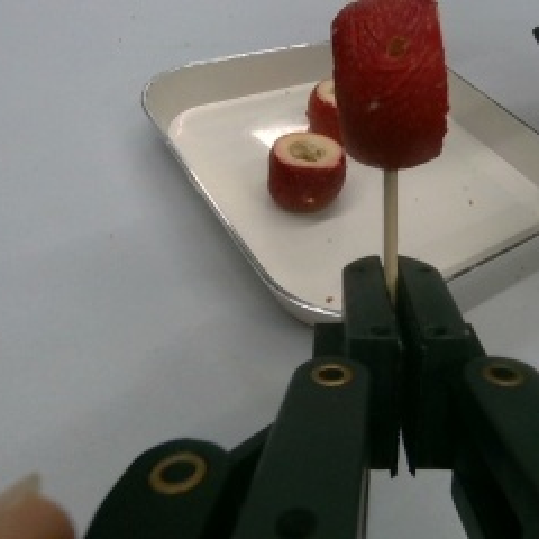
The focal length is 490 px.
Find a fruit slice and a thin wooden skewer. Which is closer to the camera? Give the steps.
Fruit slice: pixel (306, 158), depth ≈ 18.8 cm
Thin wooden skewer: pixel (389, 275), depth ≈ 8.8 cm
Compare the depths: 8.8 < 18.8
Closer: thin wooden skewer
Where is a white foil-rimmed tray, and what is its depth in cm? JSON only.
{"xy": [501, 187], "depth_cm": 21.7}
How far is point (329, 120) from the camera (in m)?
0.206
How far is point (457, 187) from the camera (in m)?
0.212
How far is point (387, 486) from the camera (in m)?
0.128
